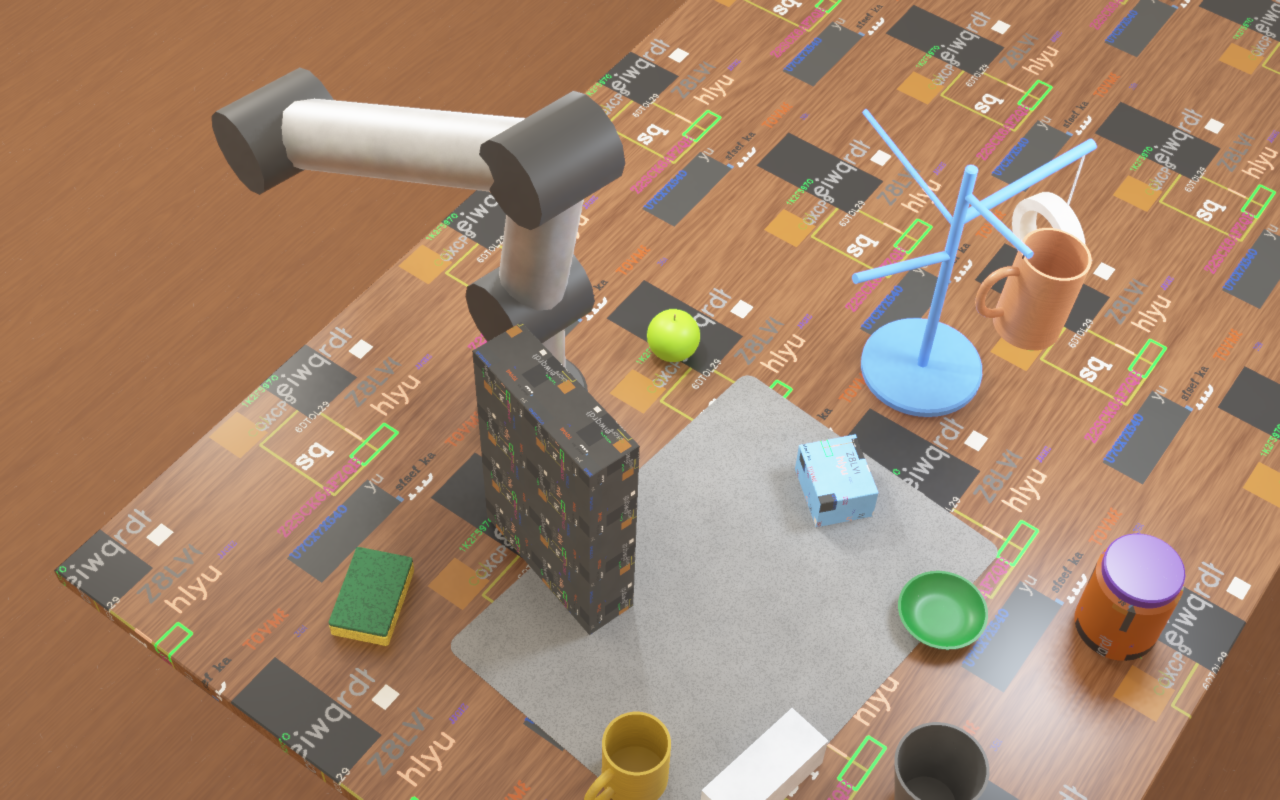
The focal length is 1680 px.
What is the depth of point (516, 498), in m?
1.76
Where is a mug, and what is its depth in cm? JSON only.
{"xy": [633, 759], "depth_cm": 170.0}
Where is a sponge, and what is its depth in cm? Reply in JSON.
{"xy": [371, 596], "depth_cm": 178.3}
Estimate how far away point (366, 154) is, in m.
1.66
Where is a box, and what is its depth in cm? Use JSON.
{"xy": [558, 476], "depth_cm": 161.7}
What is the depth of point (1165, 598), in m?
1.69
